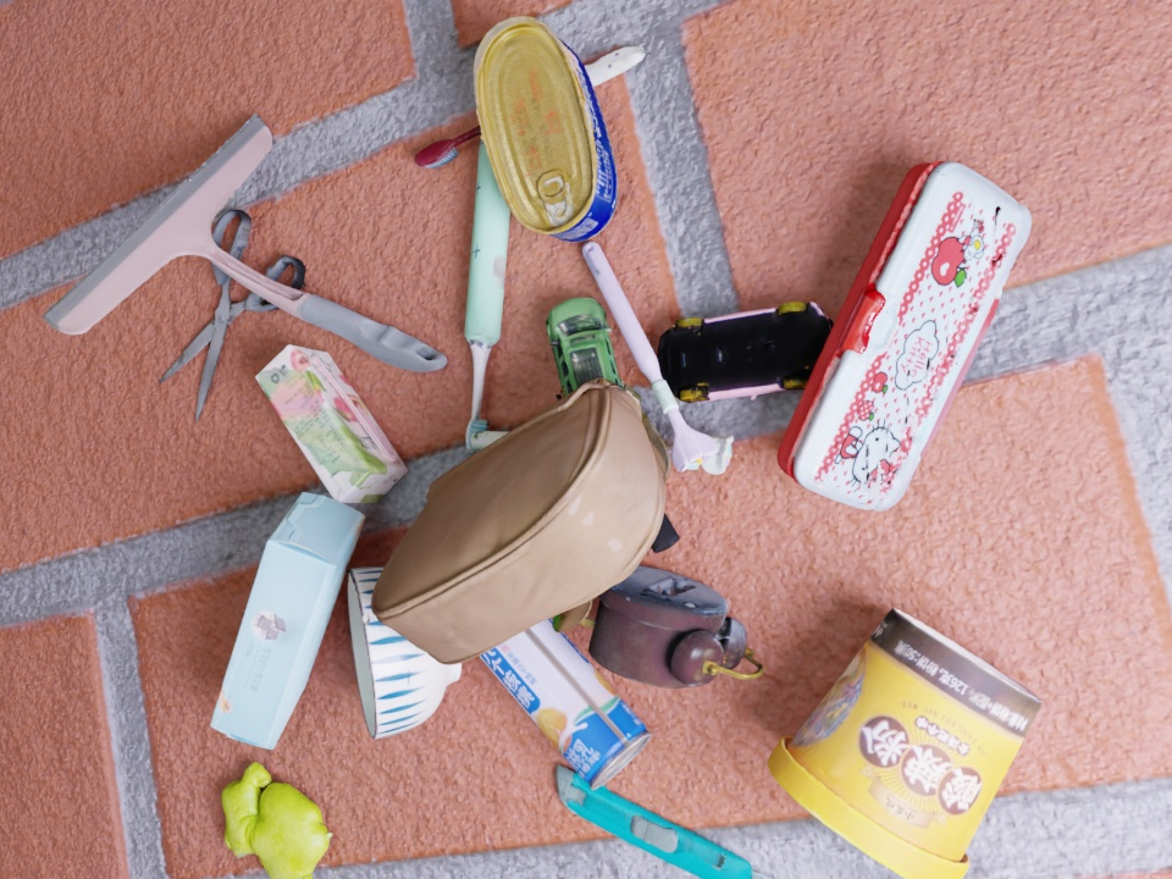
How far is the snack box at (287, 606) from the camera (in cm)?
79.7
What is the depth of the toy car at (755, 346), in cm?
70.5
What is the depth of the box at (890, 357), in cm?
64.8
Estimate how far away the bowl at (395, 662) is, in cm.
77.6
